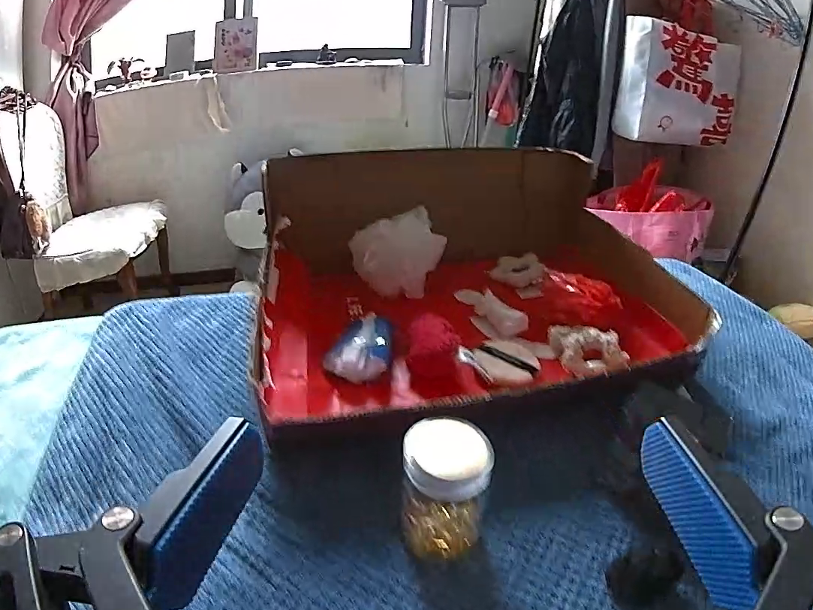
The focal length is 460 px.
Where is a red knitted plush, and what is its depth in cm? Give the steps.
Pixel: (432, 336)
Opposite edges: (408, 345), (458, 347)
Size in pixels = √((458 − 408)² + (347 − 345)²) = 50 px
Real size ≈ 3.8 cm
Depth = focal length × real size ÷ size in pixels = 460 × 3.8 ÷ 50 = 35.0 cm
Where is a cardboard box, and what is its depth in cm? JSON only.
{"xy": [498, 203], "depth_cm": 51.9}
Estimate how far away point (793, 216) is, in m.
0.914
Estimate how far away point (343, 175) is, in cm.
45.3
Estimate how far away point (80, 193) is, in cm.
147.5
